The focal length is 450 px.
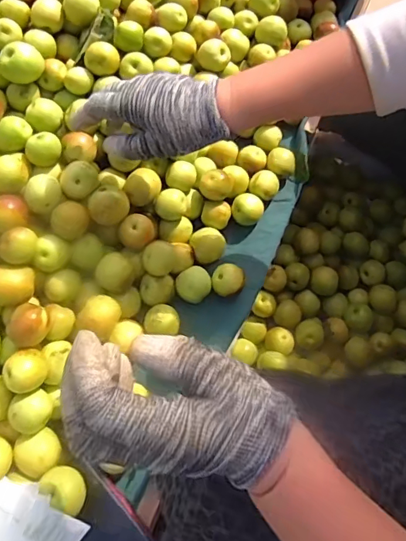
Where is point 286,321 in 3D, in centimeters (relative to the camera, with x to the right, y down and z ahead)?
(11.2, 5.4, 66.0)

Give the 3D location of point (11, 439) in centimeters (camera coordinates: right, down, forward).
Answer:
(-17.1, 13.6, 45.5)

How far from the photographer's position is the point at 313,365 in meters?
0.637

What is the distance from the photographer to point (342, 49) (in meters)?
0.325

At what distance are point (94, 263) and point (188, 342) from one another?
0.748 feet

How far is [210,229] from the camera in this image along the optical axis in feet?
1.668

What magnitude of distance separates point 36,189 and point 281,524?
1.086ft

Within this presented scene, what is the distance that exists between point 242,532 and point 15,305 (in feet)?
0.843

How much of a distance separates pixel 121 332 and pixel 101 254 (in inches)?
3.16

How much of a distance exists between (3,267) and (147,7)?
1.097ft

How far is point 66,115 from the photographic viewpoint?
47.2cm

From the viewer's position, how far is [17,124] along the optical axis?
0.444 meters

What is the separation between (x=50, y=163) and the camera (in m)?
0.455

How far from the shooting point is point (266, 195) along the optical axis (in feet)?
1.705

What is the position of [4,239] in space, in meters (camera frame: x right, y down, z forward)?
(-0.180, -0.036, 0.414)

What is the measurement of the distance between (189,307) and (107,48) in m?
0.292

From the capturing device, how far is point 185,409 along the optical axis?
0.272 metres

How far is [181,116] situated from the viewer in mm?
344
